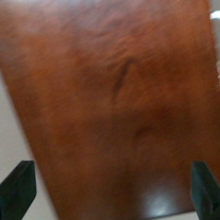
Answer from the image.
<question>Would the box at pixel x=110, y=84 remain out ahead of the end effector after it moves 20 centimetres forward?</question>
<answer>no</answer>
